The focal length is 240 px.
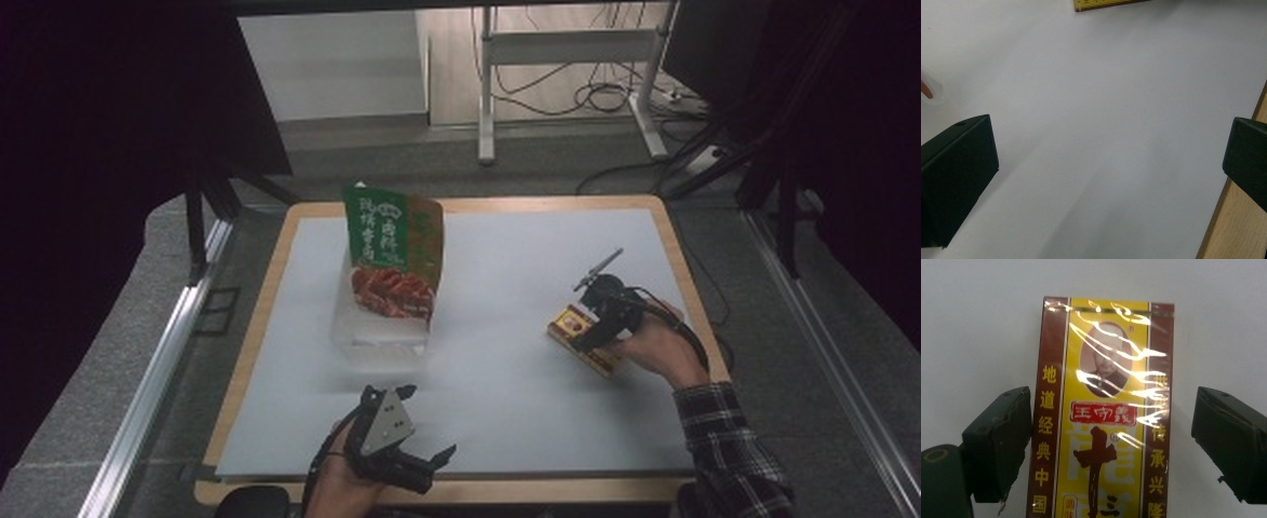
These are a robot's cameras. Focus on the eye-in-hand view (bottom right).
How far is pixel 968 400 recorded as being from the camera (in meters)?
0.130

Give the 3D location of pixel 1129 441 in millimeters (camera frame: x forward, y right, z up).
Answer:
(98, 15, -22)

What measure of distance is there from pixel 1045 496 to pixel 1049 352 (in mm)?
58

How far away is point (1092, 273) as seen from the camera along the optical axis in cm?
13.3

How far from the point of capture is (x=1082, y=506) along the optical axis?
84 mm

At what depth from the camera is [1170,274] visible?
0.435 ft

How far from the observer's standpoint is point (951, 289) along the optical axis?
0.133 meters

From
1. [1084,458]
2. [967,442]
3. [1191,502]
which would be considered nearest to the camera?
[967,442]

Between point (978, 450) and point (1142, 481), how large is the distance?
5.6 cm

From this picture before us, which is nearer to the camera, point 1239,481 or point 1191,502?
point 1239,481

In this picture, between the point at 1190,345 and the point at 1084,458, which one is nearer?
the point at 1084,458

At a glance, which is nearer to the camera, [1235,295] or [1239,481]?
[1239,481]

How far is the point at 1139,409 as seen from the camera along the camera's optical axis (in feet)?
0.283

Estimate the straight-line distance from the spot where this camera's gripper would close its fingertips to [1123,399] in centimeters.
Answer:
2.6

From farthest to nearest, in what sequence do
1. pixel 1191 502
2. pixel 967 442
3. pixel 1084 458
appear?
pixel 1191 502, pixel 1084 458, pixel 967 442

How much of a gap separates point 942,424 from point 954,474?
90 millimetres

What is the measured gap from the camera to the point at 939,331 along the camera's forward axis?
132mm

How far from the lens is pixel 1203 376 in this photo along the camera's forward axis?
0.129 metres

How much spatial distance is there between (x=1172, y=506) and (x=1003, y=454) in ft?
0.327

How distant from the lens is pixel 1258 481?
6.6 cm

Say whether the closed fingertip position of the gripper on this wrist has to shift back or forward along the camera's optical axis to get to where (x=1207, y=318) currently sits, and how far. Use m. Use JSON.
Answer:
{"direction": "forward", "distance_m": 0.019}

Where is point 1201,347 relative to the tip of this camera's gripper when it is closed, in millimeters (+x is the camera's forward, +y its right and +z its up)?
(18, 51, 29)

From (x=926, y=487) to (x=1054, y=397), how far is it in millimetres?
46

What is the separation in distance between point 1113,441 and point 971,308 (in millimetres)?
110

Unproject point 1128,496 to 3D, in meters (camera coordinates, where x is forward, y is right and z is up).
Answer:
(0.084, 0.012, -0.039)

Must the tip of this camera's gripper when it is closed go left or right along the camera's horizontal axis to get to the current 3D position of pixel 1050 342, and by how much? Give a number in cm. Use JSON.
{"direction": "left", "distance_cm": 2.4}

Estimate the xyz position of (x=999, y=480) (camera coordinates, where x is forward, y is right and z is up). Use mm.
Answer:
(67, -27, -26)
